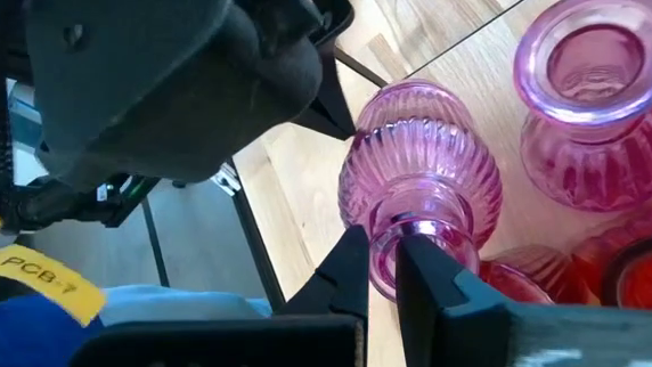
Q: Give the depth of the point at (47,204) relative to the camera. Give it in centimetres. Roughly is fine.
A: around 50 cm
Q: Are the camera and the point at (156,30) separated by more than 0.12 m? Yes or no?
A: no
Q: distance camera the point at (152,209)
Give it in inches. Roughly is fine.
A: around 84 in
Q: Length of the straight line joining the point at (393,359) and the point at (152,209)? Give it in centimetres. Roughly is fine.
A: around 209 cm
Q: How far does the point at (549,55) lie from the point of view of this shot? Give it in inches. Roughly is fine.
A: around 4 in
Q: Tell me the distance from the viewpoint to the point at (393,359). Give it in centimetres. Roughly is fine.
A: around 31 cm
